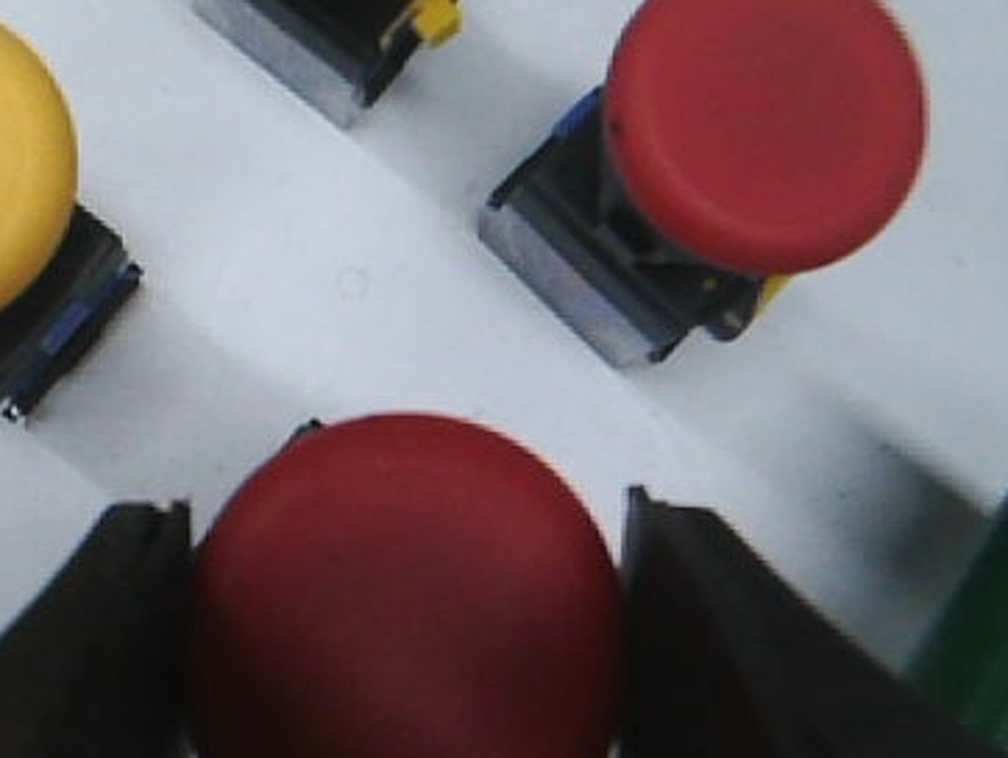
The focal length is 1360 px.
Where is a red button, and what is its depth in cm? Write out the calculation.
Pixel: (410, 603)
Edges: (193, 653), (619, 653)
Apparent size = 619 - 193 = 426 px
Physical size: about 3.7 cm
Distance = focal length * physical size / apparent size = 1360 * 3.7 / 426 = 11.8 cm
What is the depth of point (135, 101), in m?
0.23
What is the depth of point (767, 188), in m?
0.16
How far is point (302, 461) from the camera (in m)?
0.12
